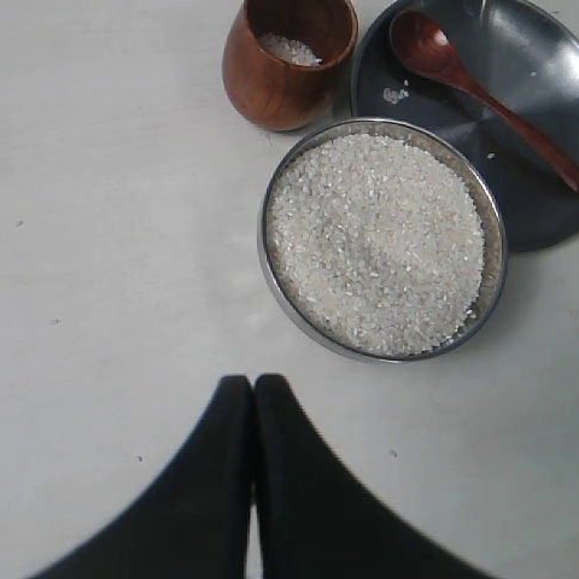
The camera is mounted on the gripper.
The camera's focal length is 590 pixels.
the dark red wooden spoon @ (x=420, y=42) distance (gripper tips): 37.4 centimeters
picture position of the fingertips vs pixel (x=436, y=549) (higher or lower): Higher
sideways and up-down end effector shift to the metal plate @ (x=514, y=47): Right 19.7 centimeters / up 6.5 centimeters
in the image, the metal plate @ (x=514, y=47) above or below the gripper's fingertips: Above
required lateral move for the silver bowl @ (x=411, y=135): Right
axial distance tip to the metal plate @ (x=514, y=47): 37.1 centimeters
